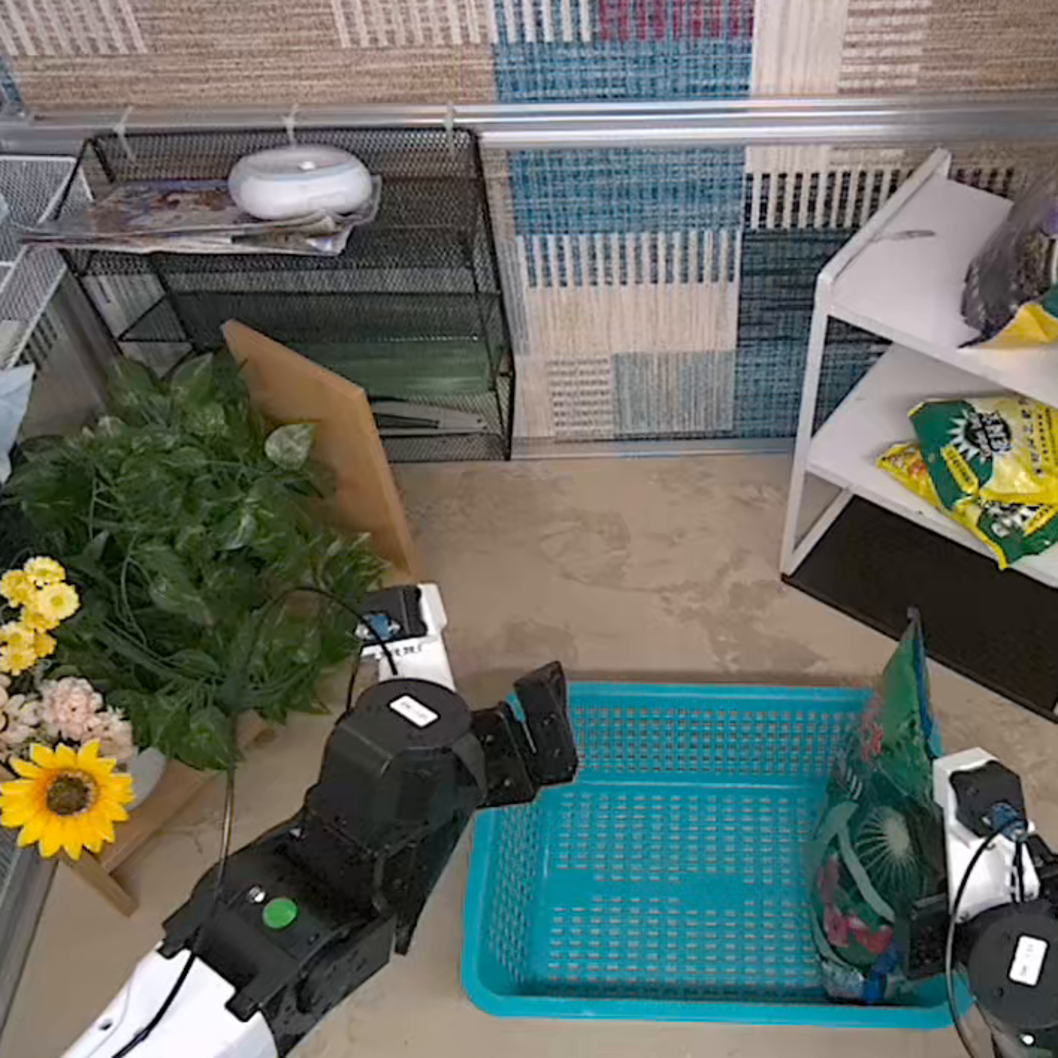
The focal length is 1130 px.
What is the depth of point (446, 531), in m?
1.17
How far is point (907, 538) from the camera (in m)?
0.94
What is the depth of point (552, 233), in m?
1.07
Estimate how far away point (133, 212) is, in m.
0.92
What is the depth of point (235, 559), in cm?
83.9
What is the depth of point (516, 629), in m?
1.08
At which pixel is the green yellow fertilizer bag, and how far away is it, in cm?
(1016, 475), 89.8 cm
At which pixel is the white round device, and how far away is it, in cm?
(295, 180), 88.6 cm
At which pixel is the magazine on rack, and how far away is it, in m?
(192, 214), 0.912 m
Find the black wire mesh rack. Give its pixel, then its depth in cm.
(408, 310), 112.8 cm
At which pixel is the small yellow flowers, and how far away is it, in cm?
(41, 592), 71.2 cm
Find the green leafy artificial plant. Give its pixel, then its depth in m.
(190, 535), 0.827 m
